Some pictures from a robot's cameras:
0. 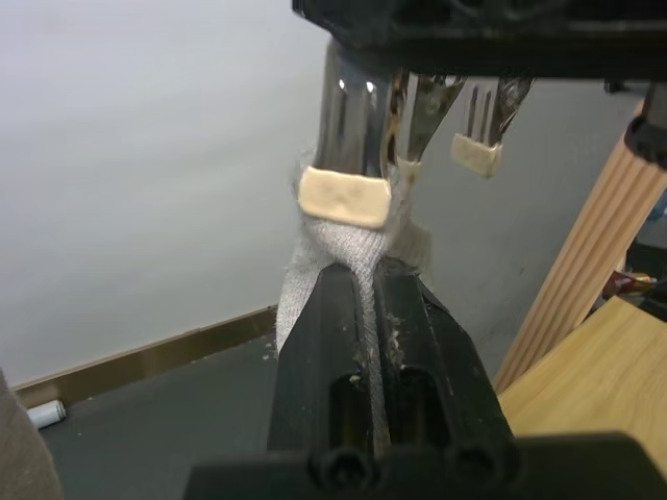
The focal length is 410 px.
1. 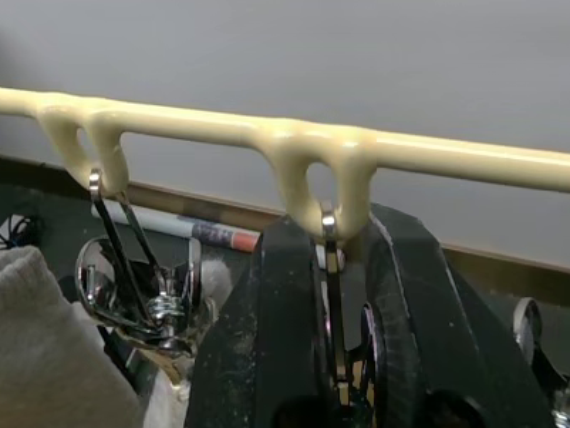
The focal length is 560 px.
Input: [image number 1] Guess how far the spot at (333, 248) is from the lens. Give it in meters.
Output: 0.090 m
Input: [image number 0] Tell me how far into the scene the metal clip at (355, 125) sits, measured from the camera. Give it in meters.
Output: 0.082 m
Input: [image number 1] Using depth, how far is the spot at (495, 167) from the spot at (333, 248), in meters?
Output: 0.028 m
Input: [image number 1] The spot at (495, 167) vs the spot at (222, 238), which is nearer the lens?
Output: the spot at (495, 167)
